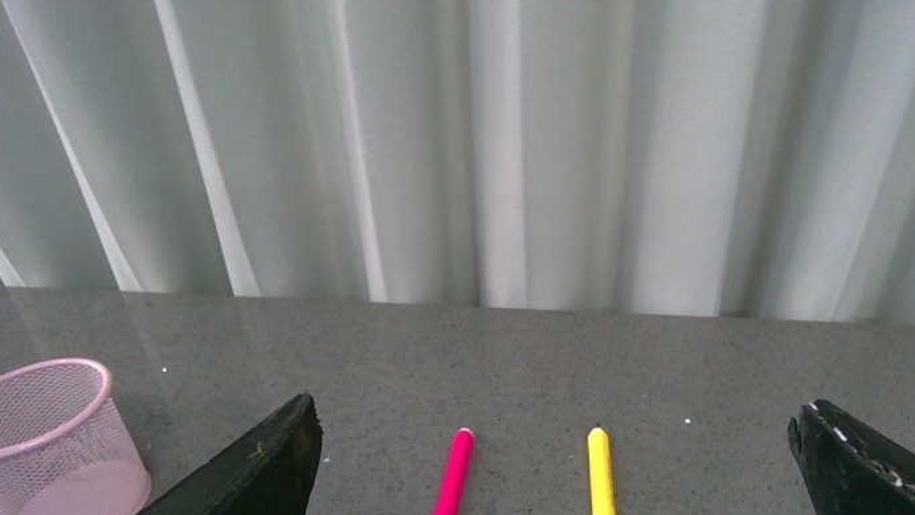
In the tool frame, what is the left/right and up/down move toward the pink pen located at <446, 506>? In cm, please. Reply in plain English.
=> To center the pink pen located at <446, 506> on the tool axis, the gripper moves 5.0cm left and 26.4cm down.
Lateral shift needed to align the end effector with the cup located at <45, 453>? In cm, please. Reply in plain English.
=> The side-to-side move that centers the gripper on the cup located at <45, 453> is 28.4cm left.
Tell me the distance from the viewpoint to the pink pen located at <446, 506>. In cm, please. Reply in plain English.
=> Judging by eye, the pink pen located at <446, 506> is 40.4cm from the camera.
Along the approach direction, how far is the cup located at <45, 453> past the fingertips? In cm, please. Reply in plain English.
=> Moving straight along its axis, the tool tip reaches the level of the cup located at <45, 453> after 17.3cm.
